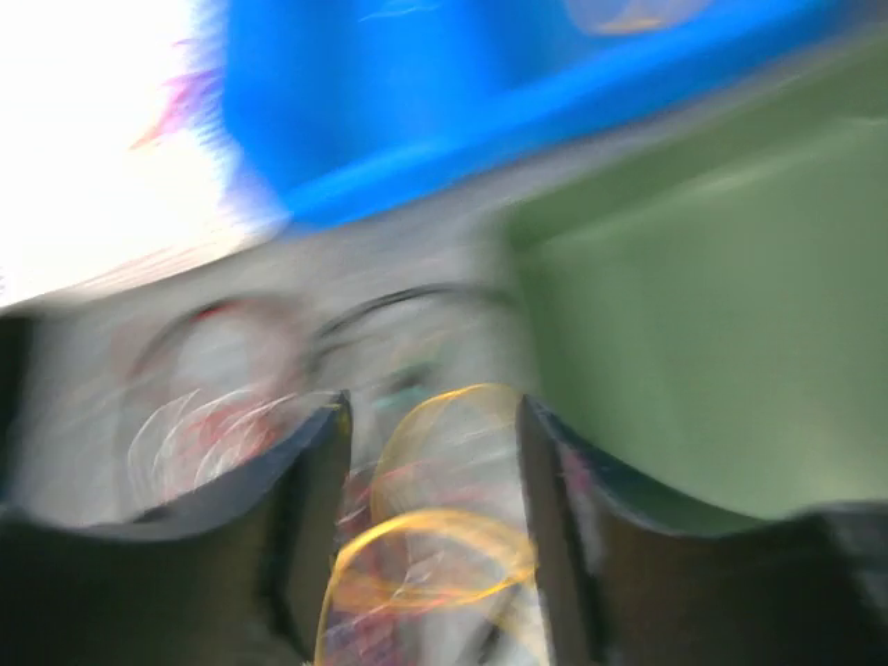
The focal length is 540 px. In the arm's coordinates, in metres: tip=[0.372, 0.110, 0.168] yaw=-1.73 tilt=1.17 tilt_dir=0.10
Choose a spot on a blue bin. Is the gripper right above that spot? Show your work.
Blue bin: at (365, 104)
Going straight down, the gripper lands at: (595, 434)
Offset right in the image: about -0.149 m
Offset up in the image: about 0.247 m
Image right, in the arm's axes = (cos(yaw), sin(yaw)) = (cos(-1.73), sin(-1.73)) = (-0.159, -0.987)
Image up, in the arm's axes = (-sin(yaw), cos(yaw)) = (0.987, -0.159)
Move = offset right * image right + offset up * image up = -0.149 * (-0.159, -0.987) + 0.247 * (0.987, -0.159) = (0.267, 0.108) m
Goal = tip + move = (0.372, 0.110) + (0.267, 0.108) = (0.639, 0.218) m
Distance to move = sqrt(0.267^2 + 0.108^2) = 0.288 m
Lined up (within 0.02 m)? 0.288 >= 0.02, so no
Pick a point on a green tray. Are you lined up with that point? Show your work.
Green tray: at (704, 280)
Going straight down, the gripper lands at: (595, 434)
Offset right in the image: about 0.059 m
Offset up in the image: about 0.071 m
Image right, in the arm's axes = (cos(yaw), sin(yaw)) = (cos(-1.73), sin(-1.73)) = (-0.159, -0.987)
Image up, in the arm's axes = (-sin(yaw), cos(yaw)) = (0.987, -0.159)
Move = offset right * image right + offset up * image up = 0.059 * (-0.159, -0.987) + 0.071 * (0.987, -0.159) = (0.061, -0.070) m
Goal = tip + move = (0.372, 0.110) + (0.061, -0.070) = (0.433, 0.040) m
Distance to move = sqrt(0.061^2 + (-0.070)^2) = 0.093 m
Lined up (within 0.02 m)? 0.093 >= 0.02, so no
